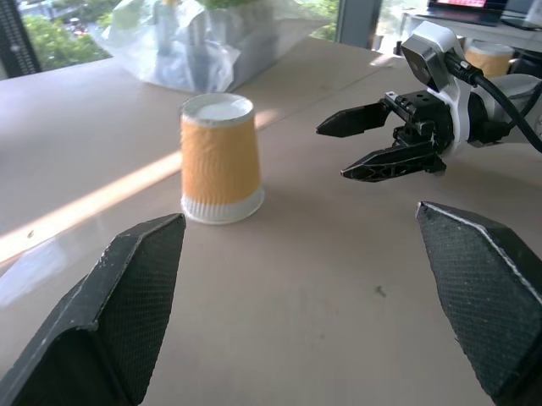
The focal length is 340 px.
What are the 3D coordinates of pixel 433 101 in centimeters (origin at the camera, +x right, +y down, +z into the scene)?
(13.5, -8.7, 27.7)

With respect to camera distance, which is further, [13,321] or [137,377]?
[13,321]

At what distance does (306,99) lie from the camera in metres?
0.487

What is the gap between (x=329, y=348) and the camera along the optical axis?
0.187 meters

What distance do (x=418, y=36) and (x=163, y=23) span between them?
1.077 feet

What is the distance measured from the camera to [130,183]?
1.028 ft

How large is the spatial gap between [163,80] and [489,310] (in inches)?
20.52

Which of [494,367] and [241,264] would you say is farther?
[241,264]

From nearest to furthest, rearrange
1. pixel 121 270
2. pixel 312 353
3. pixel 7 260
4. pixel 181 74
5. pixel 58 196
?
pixel 121 270 < pixel 312 353 < pixel 7 260 < pixel 58 196 < pixel 181 74

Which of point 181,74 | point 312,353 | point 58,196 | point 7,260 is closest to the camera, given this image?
point 312,353

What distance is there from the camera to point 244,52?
514 mm

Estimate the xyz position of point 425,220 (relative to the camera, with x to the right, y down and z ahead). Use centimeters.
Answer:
(4.5, 0.5, 9.6)

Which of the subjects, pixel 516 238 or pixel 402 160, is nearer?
pixel 516 238

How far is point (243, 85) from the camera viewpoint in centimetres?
52.3

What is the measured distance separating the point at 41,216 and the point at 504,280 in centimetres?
31.3

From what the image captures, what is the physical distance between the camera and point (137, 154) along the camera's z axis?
0.357m

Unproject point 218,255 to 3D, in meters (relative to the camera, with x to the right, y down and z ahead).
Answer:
(-0.039, 0.037, 0.242)

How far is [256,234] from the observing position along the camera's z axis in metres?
0.260

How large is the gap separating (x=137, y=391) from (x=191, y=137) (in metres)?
0.199

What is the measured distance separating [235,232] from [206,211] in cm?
3.1

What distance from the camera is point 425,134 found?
0.905 ft

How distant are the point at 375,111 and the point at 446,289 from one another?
27.8cm

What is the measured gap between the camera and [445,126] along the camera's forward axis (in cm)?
27.6
